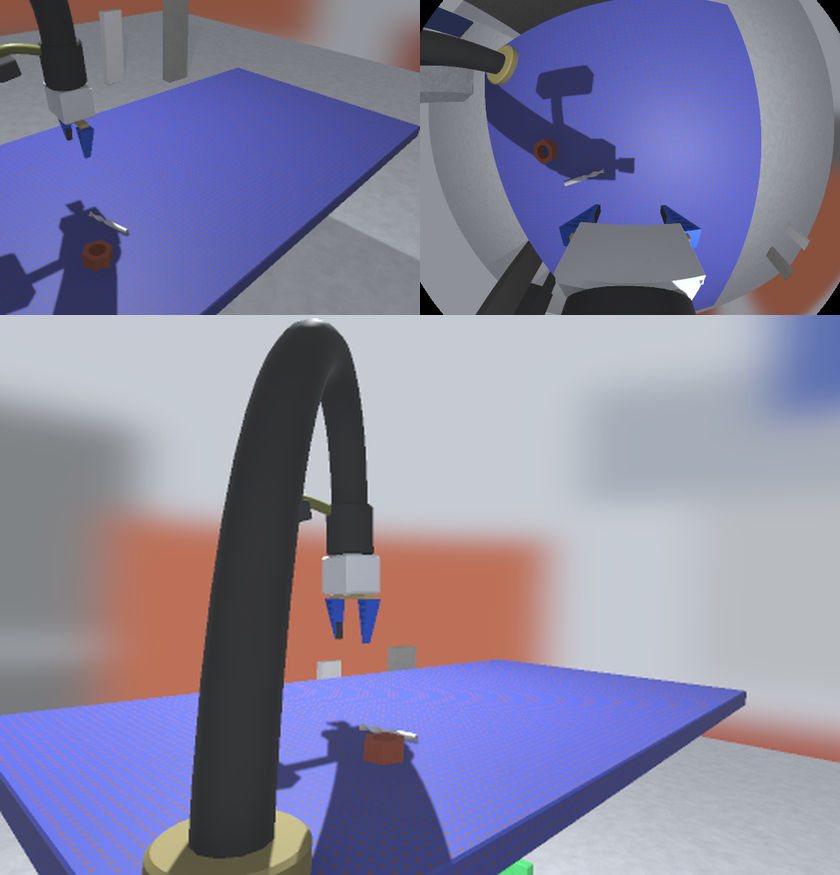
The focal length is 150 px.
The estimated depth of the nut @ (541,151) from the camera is 24.1cm.
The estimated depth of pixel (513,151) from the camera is 25.1cm.
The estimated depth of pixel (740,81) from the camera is 21.0cm.
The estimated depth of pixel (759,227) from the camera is 139.6cm.
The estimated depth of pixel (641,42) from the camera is 20.3cm.
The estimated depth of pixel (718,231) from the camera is 28.5cm.
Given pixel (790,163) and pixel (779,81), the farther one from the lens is pixel (790,163).
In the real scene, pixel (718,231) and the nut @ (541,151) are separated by 41.5cm, point to point.
